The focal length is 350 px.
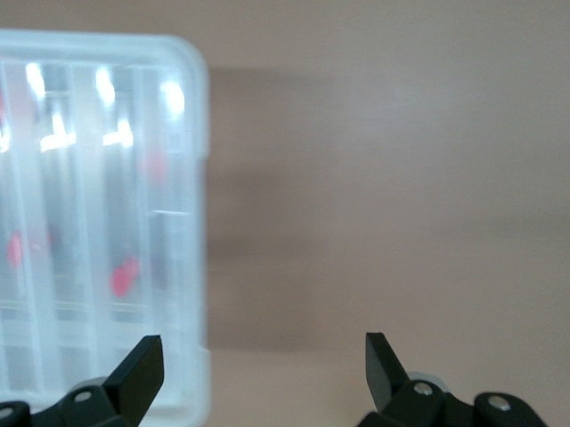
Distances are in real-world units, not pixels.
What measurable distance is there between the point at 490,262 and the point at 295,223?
0.946ft

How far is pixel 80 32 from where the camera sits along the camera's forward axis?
0.438m

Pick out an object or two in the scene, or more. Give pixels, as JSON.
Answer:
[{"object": "large clear box", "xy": [187, 133]}]

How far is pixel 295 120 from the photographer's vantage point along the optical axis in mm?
458

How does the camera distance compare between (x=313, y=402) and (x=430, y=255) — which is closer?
(x=430, y=255)

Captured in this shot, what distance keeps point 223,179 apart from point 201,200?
43 millimetres

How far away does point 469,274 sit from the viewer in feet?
1.640

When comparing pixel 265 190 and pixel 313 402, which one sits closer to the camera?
pixel 265 190

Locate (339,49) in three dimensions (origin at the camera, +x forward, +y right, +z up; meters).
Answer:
(0.437, 0.067, 0.211)

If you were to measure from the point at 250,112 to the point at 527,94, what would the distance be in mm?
362

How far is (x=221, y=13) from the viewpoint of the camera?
1.412ft

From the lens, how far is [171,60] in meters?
0.305

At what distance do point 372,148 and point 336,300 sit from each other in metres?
0.227

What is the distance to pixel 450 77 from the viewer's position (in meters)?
0.443

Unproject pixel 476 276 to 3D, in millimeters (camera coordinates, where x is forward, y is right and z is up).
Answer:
(500, 276, -90)

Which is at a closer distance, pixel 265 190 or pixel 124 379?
pixel 124 379

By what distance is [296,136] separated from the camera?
1.518 ft

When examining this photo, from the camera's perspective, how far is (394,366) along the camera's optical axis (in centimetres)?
11.8
